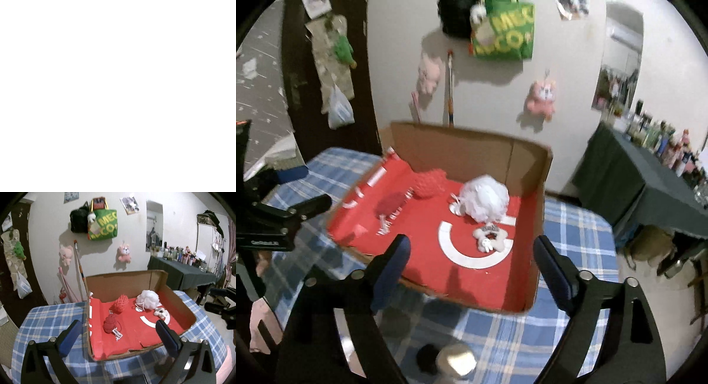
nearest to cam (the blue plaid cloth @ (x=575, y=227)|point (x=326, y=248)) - point (x=326, y=248)
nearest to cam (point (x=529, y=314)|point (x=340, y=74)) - point (x=529, y=314)
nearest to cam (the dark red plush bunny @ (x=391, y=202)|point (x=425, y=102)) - the dark red plush bunny @ (x=391, y=202)
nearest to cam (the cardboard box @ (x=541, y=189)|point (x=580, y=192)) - the cardboard box @ (x=541, y=189)
